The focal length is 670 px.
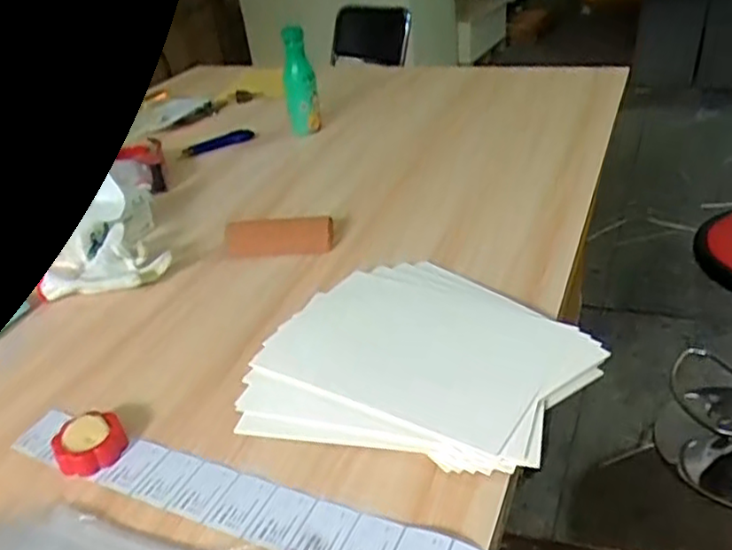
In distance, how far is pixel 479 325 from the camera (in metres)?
0.800

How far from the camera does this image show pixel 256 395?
0.696 metres

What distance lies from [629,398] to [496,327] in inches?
44.79

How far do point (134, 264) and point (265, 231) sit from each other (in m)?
0.188

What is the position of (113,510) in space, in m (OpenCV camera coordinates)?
(-0.223, 0.208, 0.596)

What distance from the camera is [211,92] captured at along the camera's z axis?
162.6 centimetres

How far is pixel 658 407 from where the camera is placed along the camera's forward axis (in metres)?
1.697

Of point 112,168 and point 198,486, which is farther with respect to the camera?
point 112,168

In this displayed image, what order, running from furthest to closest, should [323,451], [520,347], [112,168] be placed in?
[112,168] > [520,347] > [323,451]

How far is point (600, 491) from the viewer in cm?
147.0

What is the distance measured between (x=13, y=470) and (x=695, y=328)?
1.807 metres

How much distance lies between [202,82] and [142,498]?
121.4 cm

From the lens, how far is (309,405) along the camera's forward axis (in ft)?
2.201

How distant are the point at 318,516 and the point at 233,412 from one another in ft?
0.538

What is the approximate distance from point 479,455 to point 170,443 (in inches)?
12.19

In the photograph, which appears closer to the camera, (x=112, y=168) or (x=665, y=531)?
(x=112, y=168)

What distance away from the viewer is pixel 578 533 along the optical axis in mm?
1426

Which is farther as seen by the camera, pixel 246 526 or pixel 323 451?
pixel 323 451

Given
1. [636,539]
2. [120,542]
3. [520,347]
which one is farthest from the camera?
[636,539]

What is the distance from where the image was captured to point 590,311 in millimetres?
1974

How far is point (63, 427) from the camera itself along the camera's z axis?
2.165 feet

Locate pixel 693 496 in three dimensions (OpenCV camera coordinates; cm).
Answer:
(70.7, 47.7, 145.4)

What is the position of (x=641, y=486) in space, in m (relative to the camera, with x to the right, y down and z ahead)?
(0.601, 0.462, 1.471)
